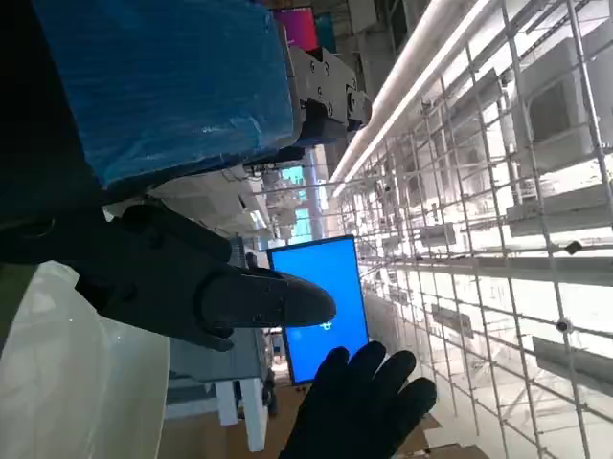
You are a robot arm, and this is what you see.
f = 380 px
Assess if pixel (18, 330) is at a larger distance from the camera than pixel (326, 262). No.
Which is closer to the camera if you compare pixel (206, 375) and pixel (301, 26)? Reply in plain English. Weighing pixel (206, 375) against pixel (301, 26) for camera distance, the nearer is pixel (206, 375).
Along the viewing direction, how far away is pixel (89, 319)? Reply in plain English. The depth of pixel (89, 319) is 0.38 metres.
